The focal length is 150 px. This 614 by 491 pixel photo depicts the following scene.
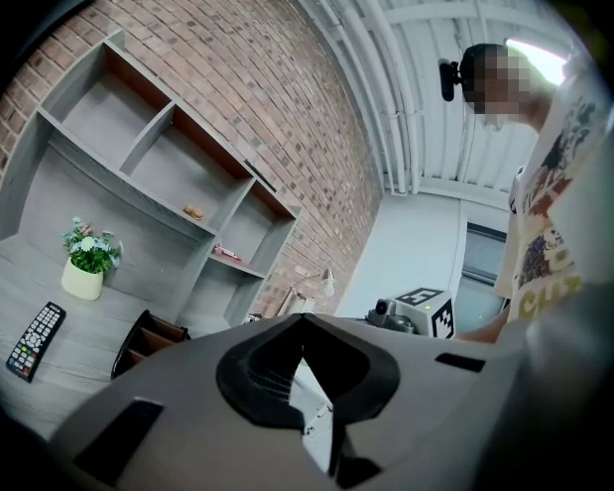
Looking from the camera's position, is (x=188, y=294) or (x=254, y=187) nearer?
(x=188, y=294)

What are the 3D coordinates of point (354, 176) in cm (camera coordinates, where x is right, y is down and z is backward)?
(41.7, -60.2, -120.4)

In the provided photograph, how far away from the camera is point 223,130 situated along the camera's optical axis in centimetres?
41.2

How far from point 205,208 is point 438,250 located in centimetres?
214.4

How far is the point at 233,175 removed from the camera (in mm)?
470

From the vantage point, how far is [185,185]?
0.38m

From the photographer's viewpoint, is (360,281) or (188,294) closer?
(188,294)

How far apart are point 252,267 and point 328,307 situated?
116.2 cm

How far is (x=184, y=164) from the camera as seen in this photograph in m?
0.35

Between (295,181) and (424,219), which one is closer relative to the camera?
(295,181)

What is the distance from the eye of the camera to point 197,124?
0.838ft

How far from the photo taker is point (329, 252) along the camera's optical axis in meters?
1.20

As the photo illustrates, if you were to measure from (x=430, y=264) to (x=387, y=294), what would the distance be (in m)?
0.61

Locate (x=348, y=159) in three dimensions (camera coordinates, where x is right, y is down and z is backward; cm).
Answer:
(33.3, -68.0, -106.5)

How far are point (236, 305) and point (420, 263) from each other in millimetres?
1848

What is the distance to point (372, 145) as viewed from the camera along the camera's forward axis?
1.37 meters

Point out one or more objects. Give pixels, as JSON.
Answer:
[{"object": "organiser", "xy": [145, 338]}, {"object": "black remote", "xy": [35, 341]}]

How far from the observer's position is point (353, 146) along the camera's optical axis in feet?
3.55
